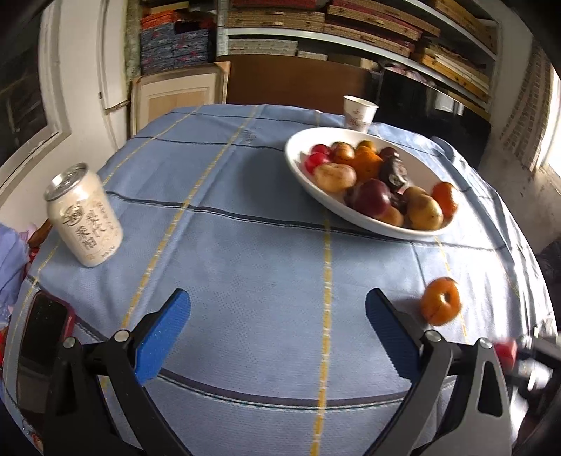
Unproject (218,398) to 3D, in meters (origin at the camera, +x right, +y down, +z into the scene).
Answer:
(-0.039, 0.112, 0.108)

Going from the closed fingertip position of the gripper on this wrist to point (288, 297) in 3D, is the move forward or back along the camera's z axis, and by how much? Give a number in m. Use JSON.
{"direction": "forward", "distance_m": 0.037}

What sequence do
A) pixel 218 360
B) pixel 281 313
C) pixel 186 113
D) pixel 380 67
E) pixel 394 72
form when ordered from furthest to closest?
1. pixel 380 67
2. pixel 394 72
3. pixel 186 113
4. pixel 281 313
5. pixel 218 360

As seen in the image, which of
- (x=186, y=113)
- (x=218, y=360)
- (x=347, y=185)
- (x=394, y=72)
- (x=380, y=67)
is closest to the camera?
(x=218, y=360)

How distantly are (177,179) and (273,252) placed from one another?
16.9cm

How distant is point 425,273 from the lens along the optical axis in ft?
0.622

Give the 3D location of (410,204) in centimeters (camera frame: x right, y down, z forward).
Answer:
(14.6, -2.9, 20.4)

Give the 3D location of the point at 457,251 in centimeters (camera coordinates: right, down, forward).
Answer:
(24.4, 2.7, 21.6)

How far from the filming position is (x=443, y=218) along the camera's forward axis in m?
0.208

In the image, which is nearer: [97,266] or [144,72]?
[97,266]

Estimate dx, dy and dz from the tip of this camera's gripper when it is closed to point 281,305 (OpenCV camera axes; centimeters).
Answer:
(0.3, 2.3, 3.2)

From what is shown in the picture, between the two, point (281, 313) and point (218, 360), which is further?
point (281, 313)

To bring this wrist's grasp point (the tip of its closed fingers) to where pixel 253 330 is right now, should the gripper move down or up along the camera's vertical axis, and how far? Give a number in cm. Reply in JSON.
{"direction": "down", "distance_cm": 3.8}

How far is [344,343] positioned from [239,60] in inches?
53.12

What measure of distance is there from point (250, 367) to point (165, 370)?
6.3 cm

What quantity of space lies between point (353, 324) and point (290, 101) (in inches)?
49.09

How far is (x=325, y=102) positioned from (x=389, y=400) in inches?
51.85

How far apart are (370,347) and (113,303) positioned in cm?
21.9

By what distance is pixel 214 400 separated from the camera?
0.107 metres

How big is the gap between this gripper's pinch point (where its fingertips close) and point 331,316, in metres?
0.061

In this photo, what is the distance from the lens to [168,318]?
0.279 feet

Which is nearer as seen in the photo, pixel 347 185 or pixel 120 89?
pixel 347 185

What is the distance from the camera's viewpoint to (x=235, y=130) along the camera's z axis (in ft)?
1.274

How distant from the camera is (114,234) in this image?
17.0 centimetres

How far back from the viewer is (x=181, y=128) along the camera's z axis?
1.271ft

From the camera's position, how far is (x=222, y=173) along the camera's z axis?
278mm

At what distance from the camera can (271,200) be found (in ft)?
0.808
